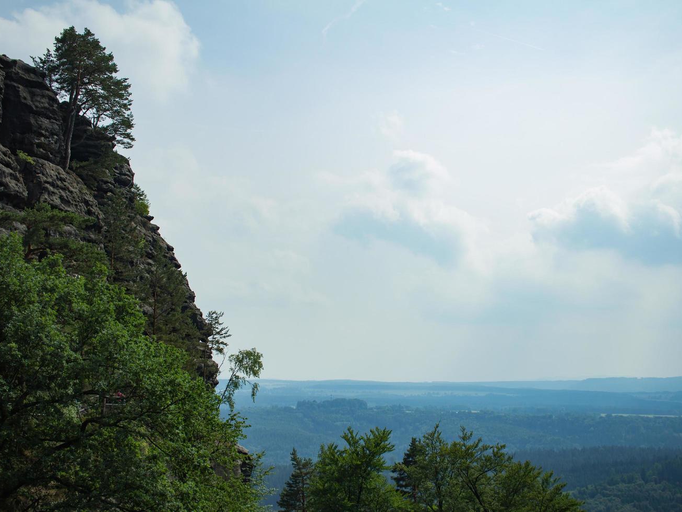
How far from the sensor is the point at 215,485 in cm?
2572

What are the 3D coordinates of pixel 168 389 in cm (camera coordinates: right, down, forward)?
(-724, 560, 2063)

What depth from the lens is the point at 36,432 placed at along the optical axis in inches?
768

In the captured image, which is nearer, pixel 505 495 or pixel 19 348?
pixel 19 348

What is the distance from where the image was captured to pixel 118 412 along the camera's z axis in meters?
20.4

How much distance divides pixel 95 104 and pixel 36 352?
139ft

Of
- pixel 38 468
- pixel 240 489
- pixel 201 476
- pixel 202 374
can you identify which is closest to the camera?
pixel 38 468

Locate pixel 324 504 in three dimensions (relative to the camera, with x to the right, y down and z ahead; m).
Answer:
(-1.30, 19.12, 37.81)

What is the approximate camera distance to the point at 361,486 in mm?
37933

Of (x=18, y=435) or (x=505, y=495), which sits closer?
(x=18, y=435)

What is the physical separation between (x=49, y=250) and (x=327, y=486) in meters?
26.3

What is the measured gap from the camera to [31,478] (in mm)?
18198

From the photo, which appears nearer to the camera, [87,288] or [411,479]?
[87,288]

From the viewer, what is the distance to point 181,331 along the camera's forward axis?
151ft

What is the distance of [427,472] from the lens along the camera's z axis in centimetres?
4164

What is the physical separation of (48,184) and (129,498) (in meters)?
33.1

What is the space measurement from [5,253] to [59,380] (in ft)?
19.5

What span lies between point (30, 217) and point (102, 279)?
977 centimetres

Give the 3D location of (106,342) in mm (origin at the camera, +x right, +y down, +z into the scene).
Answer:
(-9585, 3545, 20038)

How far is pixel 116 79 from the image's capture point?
52.9m

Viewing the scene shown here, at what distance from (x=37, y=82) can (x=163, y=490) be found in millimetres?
43182

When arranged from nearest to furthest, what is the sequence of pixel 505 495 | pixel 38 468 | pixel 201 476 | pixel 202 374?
pixel 38 468 → pixel 201 476 → pixel 505 495 → pixel 202 374

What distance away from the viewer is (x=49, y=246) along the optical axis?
32.2m
